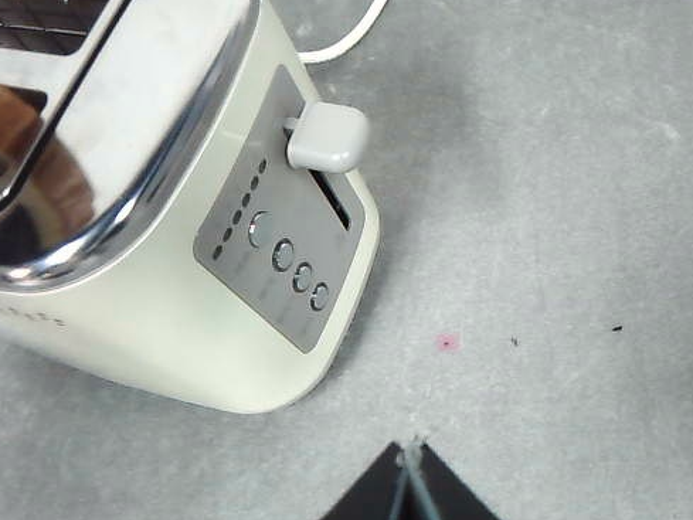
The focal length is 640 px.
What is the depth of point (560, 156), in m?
0.375
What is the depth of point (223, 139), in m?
0.216
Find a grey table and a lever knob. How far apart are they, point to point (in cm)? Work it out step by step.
Grey table: pixel (637, 248), depth ≈ 34.3 cm
Lever knob: pixel (328, 136), depth ≈ 24.2 cm
Offset across the image ≈ 15.4 cm
Depth offset = 34.3 − 24.2 = 10.1 cm
Distance = √(offset across the image² + depth offset²) = √(15.4² + 10.1²) = 18.4 cm
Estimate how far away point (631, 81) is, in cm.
38.2
